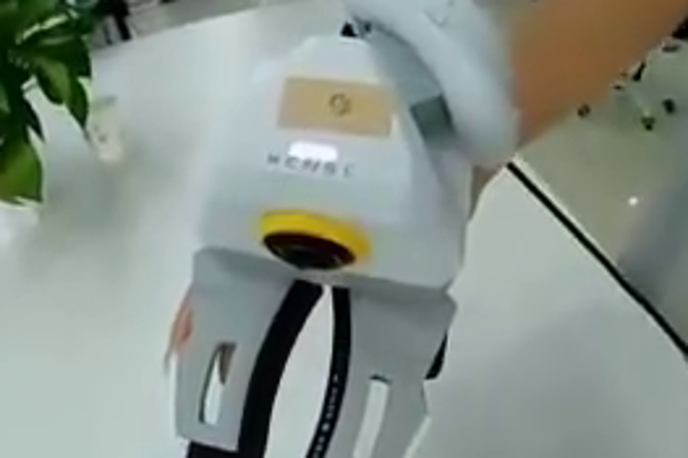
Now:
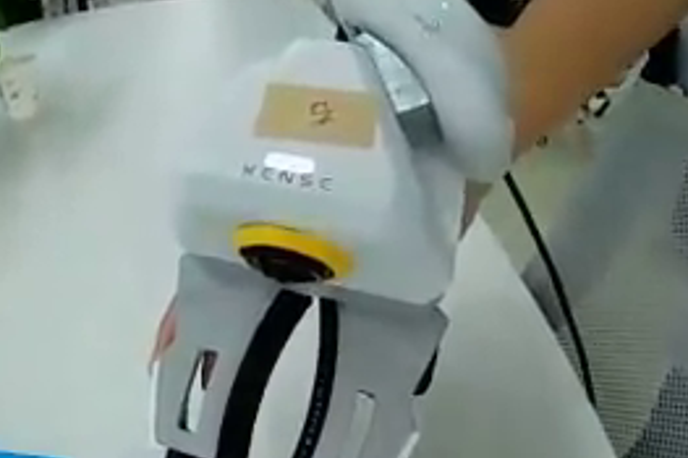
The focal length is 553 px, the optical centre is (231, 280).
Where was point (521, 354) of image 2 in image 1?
[627, 339]
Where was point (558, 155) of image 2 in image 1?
[600, 123]
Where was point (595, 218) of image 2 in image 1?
[672, 213]
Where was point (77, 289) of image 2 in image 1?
hidden
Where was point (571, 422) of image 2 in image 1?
[674, 391]
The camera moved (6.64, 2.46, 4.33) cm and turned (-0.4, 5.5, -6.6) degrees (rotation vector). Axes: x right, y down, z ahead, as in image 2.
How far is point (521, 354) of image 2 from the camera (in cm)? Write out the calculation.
In image 1: (627, 339)
Lens distortion: too large to triangulate
Depth by eye ~ 29.5 cm
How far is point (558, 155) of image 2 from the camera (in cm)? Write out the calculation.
In image 1: (600, 123)
Lens distortion: too large to triangulate
Depth by eye ~ 222.4 cm
